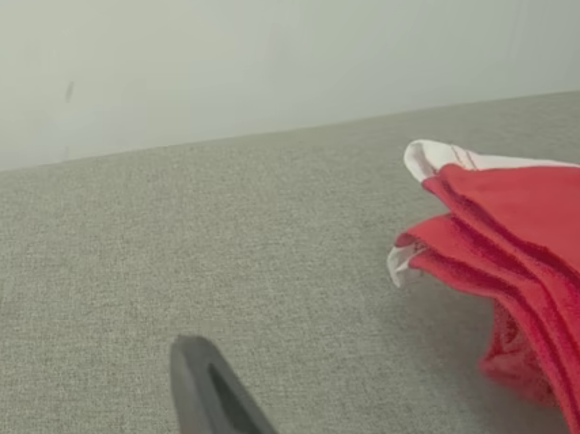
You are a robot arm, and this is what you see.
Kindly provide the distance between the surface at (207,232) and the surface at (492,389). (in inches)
5.7 in
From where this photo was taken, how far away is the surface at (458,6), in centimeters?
61.4 cm
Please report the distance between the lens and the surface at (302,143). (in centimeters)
45.3 cm
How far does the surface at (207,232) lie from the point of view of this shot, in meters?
0.342 m
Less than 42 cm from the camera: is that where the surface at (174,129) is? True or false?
false
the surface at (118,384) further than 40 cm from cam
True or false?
false
